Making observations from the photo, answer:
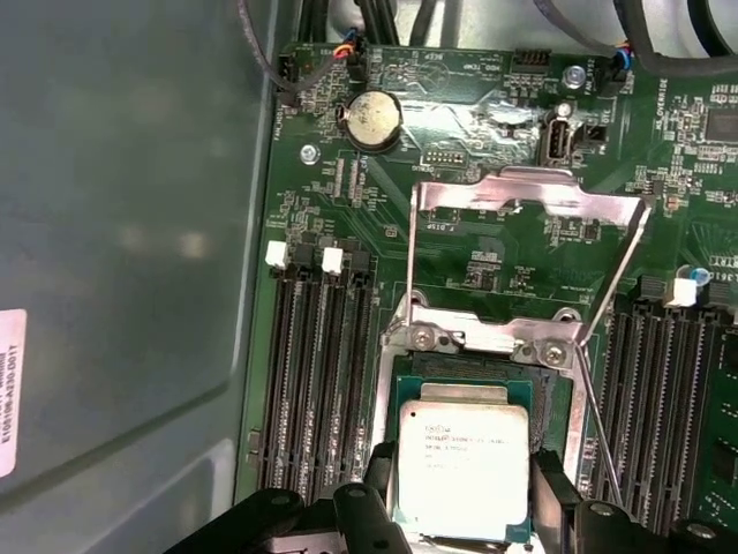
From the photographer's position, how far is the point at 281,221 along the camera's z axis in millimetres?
179

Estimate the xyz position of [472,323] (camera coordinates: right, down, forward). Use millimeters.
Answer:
(37, 13, 160)

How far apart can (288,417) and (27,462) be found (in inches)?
3.96

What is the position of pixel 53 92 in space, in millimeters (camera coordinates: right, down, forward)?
(-56, -35, 81)

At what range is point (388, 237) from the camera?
17.3 cm

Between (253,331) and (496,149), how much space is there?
115mm

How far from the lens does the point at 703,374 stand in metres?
0.15

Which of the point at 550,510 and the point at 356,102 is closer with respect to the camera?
the point at 550,510

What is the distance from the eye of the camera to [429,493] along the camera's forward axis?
0.468ft

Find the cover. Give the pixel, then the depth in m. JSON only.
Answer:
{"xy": [525, 195], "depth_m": 0.117}

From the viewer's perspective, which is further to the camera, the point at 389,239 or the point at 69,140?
the point at 389,239

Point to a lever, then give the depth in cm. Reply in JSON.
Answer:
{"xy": [590, 394], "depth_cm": 15.6}

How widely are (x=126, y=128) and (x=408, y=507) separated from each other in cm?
13.1

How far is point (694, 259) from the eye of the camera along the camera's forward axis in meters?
0.16

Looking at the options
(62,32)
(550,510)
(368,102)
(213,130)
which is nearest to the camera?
(62,32)

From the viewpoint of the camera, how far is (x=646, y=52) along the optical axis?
139mm

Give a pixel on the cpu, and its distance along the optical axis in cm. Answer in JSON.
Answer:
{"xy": [464, 461], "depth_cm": 14.2}

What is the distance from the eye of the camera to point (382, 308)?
0.570 feet

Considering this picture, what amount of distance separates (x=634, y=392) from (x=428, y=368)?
0.07 metres

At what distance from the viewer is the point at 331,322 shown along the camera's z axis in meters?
0.17
